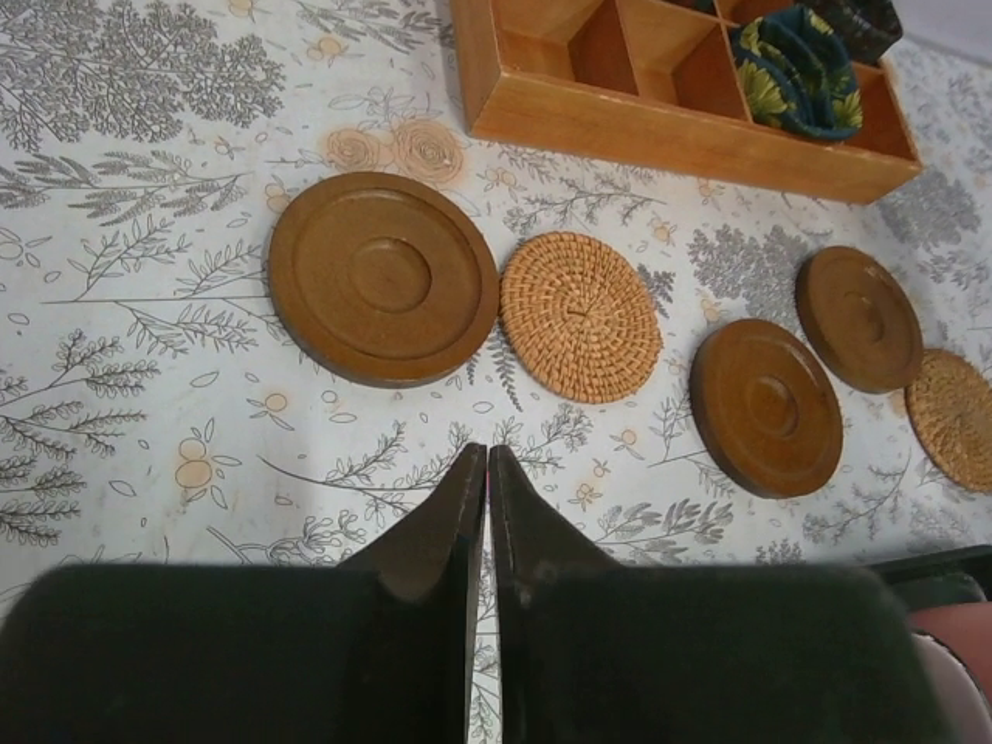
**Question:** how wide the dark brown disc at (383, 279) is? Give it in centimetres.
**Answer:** ~11cm

